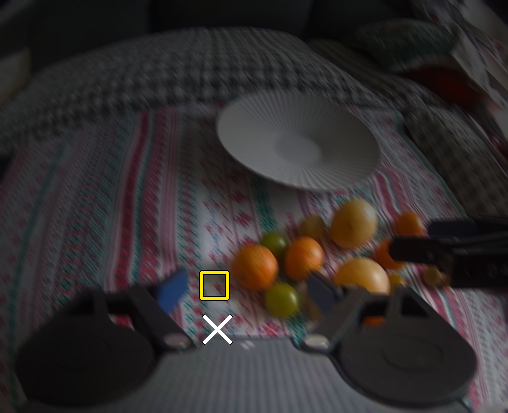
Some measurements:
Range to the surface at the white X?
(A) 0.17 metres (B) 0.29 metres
(A) 0.17 metres
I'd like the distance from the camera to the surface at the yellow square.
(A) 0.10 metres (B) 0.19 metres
(B) 0.19 metres
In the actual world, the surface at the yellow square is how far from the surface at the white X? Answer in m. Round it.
0.04 metres
